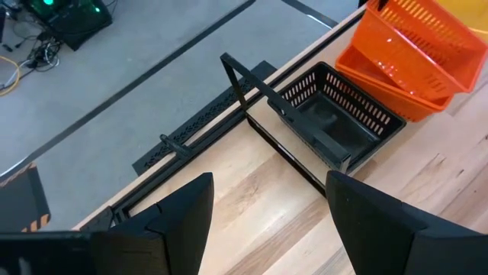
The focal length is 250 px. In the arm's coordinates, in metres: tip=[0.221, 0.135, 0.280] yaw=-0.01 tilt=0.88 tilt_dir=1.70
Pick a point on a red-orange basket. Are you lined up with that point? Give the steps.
Red-orange basket: pixel (412, 107)
Going straight down, the gripper lands at: (287, 251)
Error right in the picture ~ 0.176 m
Error up in the picture ~ 0.157 m
Picture right, in the arm's axes = (cos(yaw), sin(yaw)) = (cos(-0.01), sin(-0.01)) = (1.000, -0.010)
Picture up, in the arm's axes = (-sin(yaw), cos(yaw)) = (0.010, 1.000)
Move = error right * picture right + error up * picture up = 0.176 * (1.000, -0.010) + 0.157 * (0.010, 1.000) = (0.178, 0.155) m
Goal = tip + move = (0.221, 0.135) + (0.178, 0.155) = (0.399, 0.290) m
Length of the move = sqrt(0.178**2 + 0.155**2) = 0.236 m
Lined up (within 0.02 m)? 0.236 >= 0.02, so no
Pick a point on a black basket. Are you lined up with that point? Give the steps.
Black basket: pixel (345, 124)
Going straight down, the gripper lands at: (287, 251)
Error right in the picture ~ 0.107 m
Error up in the picture ~ 0.181 m
Picture right, in the arm's axes = (cos(yaw), sin(yaw)) = (cos(-0.01), sin(-0.01)) = (1.000, -0.010)
Picture up, in the arm's axes = (-sin(yaw), cos(yaw)) = (0.010, 1.000)
Move = error right * picture right + error up * picture up = 0.107 * (1.000, -0.010) + 0.181 * (0.010, 1.000) = (0.109, 0.180) m
Goal = tip + move = (0.221, 0.135) + (0.109, 0.180) = (0.330, 0.315) m
Length of the move = sqrt(0.109**2 + 0.180**2) = 0.210 m
Lined up (within 0.02 m)? 0.210 >= 0.02, so no
